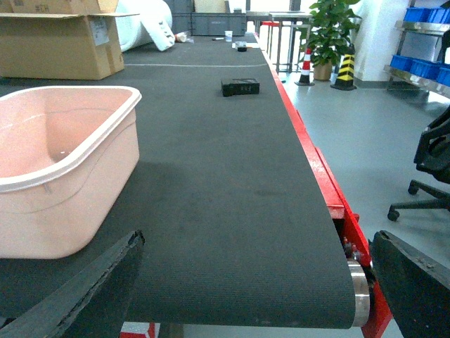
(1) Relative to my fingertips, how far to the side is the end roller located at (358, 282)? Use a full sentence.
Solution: The side-to-side move that centers the gripper on the end roller located at (358, 282) is 15 centimetres right.
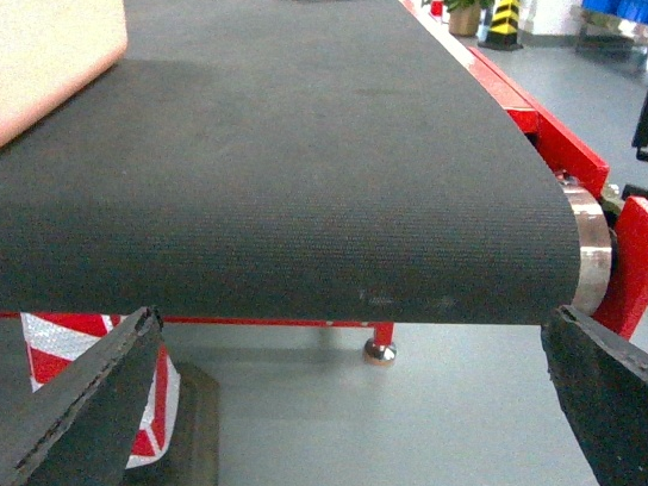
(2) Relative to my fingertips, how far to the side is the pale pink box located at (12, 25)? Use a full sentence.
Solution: The side-to-side move that centers the gripper on the pale pink box located at (12, 25) is 19 centimetres left.
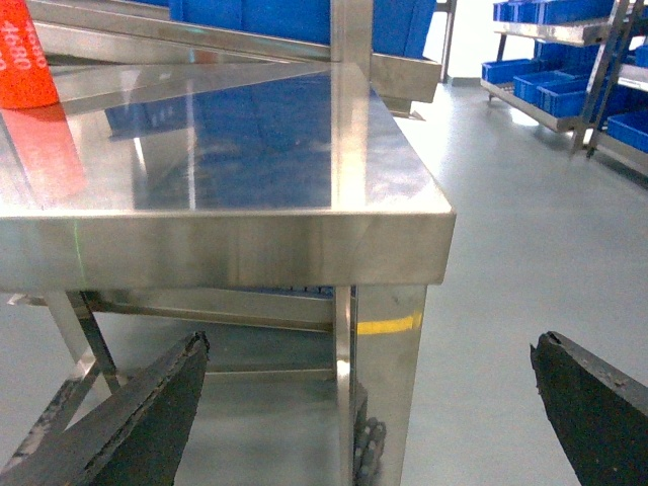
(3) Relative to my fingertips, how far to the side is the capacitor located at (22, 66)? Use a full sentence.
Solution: The side-to-side move that centers the gripper on the capacitor located at (22, 66) is 28 centimetres left.
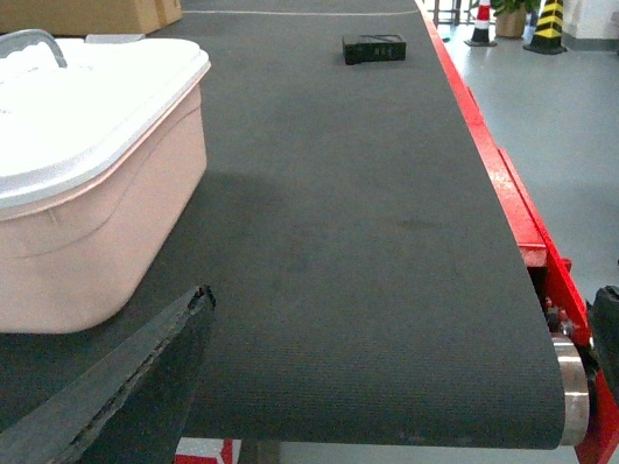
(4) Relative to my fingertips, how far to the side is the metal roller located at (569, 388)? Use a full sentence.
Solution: The side-to-side move that centers the gripper on the metal roller located at (569, 388) is 15 centimetres right.
